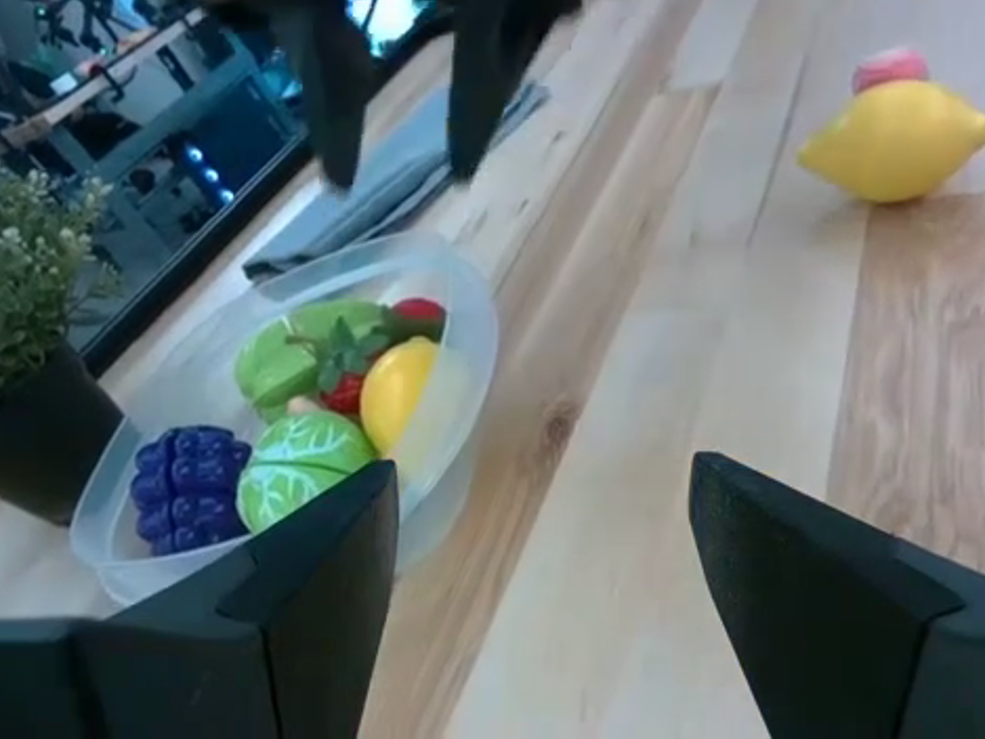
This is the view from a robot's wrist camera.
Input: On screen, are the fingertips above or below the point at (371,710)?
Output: above
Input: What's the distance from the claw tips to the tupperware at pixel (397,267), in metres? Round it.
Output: 0.22 m
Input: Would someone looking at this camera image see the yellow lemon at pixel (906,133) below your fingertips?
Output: no
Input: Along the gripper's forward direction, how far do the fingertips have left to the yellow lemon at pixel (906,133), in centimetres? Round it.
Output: 17 cm
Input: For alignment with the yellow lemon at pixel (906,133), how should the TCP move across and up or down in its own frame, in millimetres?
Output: right by 146 mm and up by 52 mm
